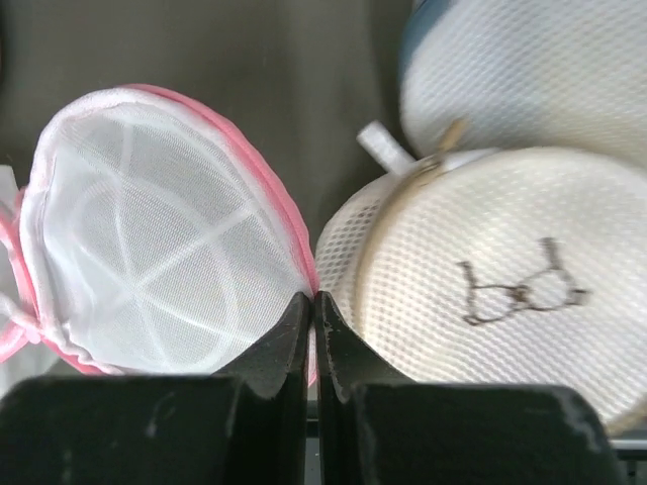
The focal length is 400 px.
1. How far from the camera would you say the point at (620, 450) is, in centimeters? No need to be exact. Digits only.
31
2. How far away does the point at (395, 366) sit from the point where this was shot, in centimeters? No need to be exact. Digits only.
21
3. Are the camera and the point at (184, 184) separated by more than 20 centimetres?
no
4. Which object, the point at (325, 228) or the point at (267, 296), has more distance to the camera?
point at (325, 228)
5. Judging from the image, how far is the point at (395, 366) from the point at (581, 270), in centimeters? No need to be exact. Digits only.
10
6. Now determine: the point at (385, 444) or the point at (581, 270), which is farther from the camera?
point at (581, 270)
